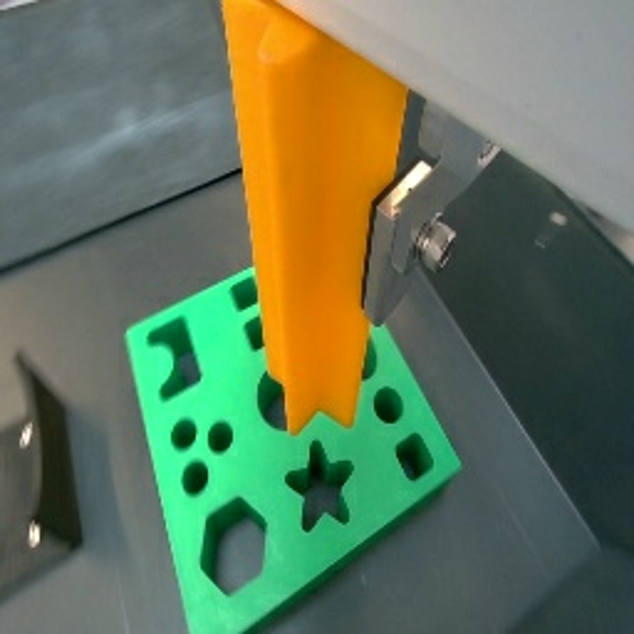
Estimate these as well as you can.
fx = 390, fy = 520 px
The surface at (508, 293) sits 0.37 m from the camera.
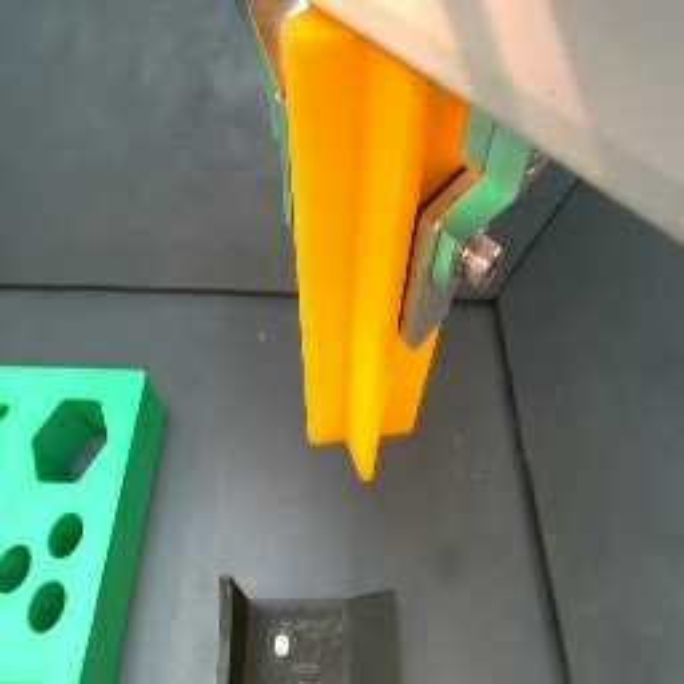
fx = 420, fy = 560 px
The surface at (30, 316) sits 0.40 m from the camera.
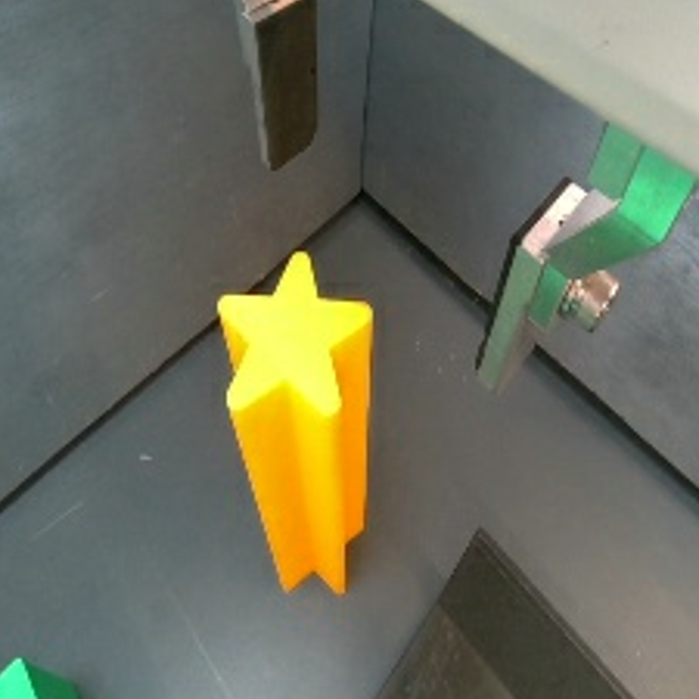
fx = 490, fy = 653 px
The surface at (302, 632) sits 0.26 m from the camera.
